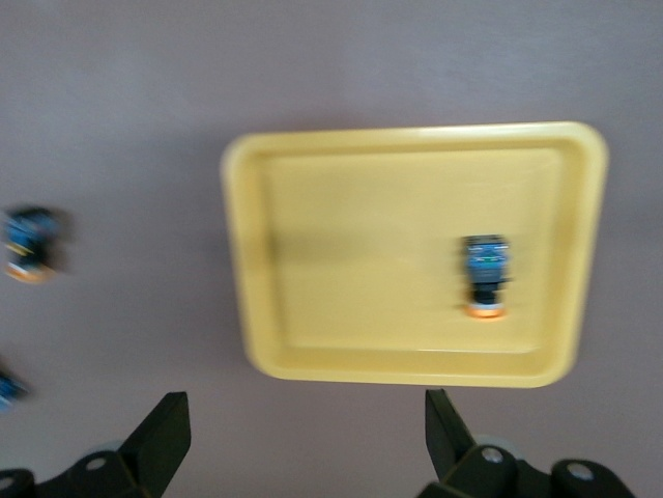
[request] I'm wondering whether the yellow tray at pixel (350, 222) is less wide than 50 centimeters. (Y/N)
[reply] Y
[request] Estimate the camera's range to the yellow tray at pixel (350, 222). (Unit: cm)
[reply] About 40.3 centimeters
